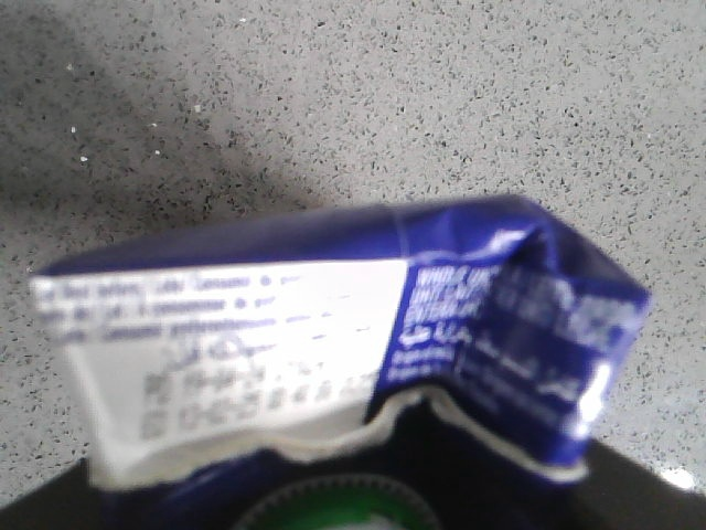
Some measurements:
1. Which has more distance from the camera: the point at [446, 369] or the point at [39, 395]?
the point at [39, 395]
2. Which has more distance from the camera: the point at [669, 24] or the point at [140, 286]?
the point at [669, 24]
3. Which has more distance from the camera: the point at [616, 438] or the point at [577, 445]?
the point at [616, 438]
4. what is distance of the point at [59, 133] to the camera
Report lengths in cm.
25.9 cm
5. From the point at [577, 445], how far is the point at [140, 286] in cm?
5.6 cm
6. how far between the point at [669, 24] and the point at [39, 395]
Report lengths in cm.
37.1 cm
